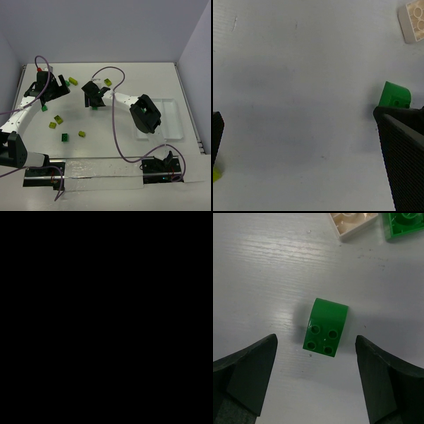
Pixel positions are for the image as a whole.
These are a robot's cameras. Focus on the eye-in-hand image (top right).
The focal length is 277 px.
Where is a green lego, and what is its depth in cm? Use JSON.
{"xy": [394, 95], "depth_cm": 33.2}
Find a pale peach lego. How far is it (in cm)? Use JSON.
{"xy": [415, 19], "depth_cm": 32.6}
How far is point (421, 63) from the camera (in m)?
0.361
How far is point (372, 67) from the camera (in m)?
0.337
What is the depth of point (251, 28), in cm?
28.2
